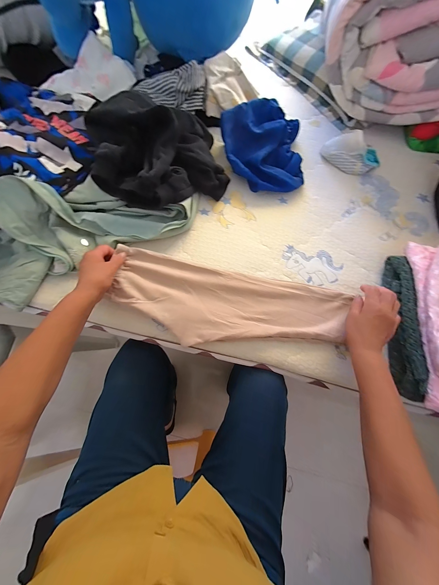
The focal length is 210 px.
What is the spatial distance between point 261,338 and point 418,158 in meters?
0.762

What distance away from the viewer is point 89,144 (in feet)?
1.655

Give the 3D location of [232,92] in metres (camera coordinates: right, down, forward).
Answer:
(0.038, -0.578, 0.616)

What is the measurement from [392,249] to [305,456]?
0.835 metres

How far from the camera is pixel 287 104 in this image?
2.315ft

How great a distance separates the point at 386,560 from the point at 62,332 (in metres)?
0.499

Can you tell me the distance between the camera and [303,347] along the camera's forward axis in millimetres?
426

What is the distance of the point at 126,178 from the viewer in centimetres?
48.0

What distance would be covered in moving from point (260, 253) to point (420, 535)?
1.534 feet

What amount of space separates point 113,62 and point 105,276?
2.141 ft

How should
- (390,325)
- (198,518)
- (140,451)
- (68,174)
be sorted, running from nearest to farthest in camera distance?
(198,518)
(390,325)
(140,451)
(68,174)

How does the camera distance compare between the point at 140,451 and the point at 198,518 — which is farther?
the point at 140,451

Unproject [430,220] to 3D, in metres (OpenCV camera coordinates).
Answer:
(0.560, -0.191, 0.565)

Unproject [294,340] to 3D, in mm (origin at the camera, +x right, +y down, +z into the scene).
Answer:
(148, 95, 422)

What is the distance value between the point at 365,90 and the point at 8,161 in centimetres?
89.4

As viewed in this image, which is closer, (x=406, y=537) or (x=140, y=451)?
(x=406, y=537)

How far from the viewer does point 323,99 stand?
0.711 m

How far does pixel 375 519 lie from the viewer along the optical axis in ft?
0.882

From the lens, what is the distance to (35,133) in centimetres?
46.5

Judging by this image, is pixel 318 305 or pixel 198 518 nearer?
pixel 198 518

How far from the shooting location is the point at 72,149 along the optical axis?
49.1 cm

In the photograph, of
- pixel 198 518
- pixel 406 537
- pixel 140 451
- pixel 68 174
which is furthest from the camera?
pixel 68 174

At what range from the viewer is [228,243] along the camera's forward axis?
51.2cm
